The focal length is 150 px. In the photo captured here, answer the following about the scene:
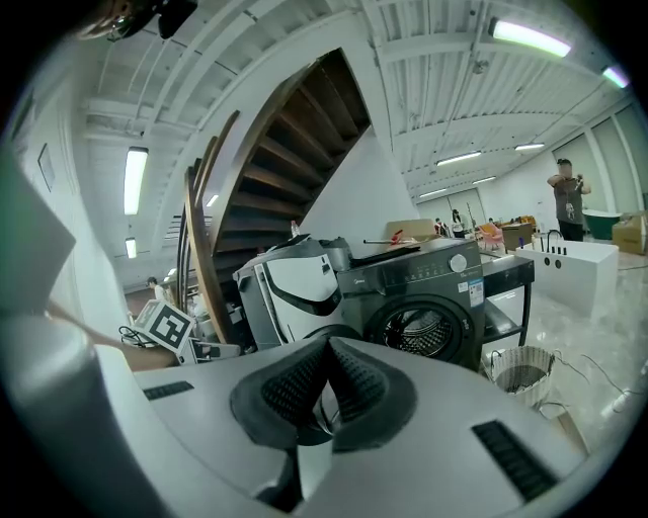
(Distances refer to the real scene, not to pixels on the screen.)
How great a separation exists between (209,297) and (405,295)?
5.811 ft

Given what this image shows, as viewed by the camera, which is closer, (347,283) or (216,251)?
(347,283)

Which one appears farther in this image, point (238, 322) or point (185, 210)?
point (238, 322)

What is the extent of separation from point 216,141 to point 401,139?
10.331 feet

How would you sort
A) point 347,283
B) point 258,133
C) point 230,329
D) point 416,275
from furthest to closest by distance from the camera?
point 230,329
point 258,133
point 347,283
point 416,275

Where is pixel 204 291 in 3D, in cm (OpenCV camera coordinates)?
(-130.8, 34.7, 140.2)

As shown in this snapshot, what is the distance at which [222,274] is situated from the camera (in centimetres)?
179.7

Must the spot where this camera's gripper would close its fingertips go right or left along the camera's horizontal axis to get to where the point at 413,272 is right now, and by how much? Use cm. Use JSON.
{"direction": "right", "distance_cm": 37.0}

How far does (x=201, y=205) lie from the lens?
147.2 centimetres

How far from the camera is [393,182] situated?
203.8cm

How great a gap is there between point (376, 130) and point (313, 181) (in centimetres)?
127.8

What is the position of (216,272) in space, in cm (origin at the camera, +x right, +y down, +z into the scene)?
(-133.0, 15.5, 165.7)

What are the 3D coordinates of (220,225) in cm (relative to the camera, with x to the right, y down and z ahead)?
(-103.9, -34.9, 134.2)

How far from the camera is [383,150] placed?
196.8cm

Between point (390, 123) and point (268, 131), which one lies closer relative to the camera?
point (268, 131)

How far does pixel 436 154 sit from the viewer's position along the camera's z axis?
316.6cm

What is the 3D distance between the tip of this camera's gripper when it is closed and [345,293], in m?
0.639

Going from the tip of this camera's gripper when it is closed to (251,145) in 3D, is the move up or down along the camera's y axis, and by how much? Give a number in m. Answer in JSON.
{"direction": "up", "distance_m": 1.035}

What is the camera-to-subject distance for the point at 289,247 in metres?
1.041

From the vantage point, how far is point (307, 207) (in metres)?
2.393

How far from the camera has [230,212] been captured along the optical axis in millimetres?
1440

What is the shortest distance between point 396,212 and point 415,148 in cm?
238.2

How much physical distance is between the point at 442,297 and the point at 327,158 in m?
2.119

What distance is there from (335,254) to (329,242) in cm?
18.3

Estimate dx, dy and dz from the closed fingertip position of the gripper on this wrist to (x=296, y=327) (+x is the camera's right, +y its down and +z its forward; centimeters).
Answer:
(-18.3, 39.9, 86.6)

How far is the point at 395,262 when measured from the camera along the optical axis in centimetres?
60.1

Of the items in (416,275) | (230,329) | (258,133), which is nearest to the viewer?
(416,275)
